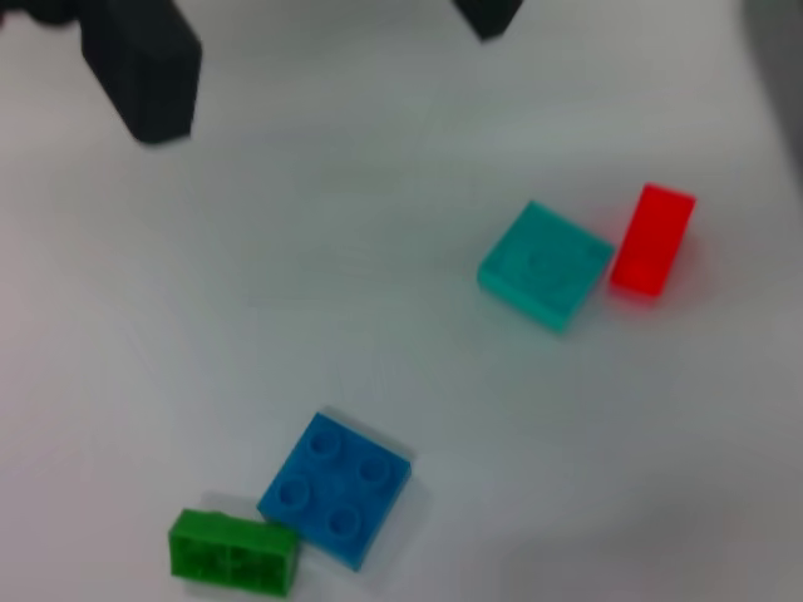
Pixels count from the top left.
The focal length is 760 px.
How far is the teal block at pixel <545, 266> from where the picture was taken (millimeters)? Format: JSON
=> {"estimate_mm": 231}
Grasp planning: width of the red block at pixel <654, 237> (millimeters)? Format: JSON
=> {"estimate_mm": 15}
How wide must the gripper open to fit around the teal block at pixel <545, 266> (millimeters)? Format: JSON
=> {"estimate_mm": 31}
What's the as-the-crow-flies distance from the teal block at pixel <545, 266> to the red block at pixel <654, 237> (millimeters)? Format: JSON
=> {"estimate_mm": 33}
